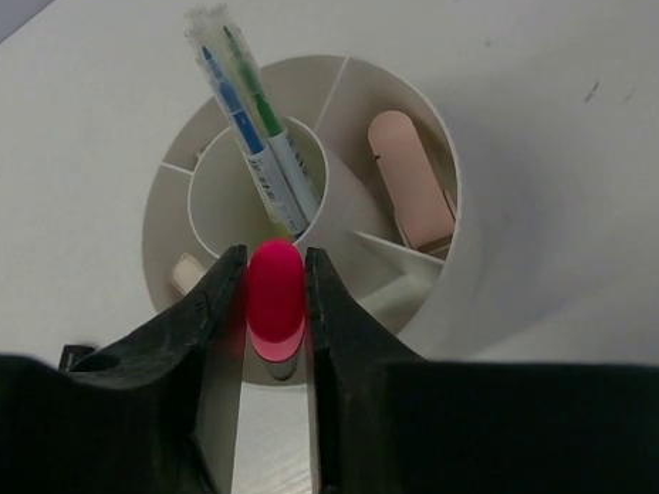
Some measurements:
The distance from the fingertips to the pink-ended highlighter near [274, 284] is 2.1 centimetres.
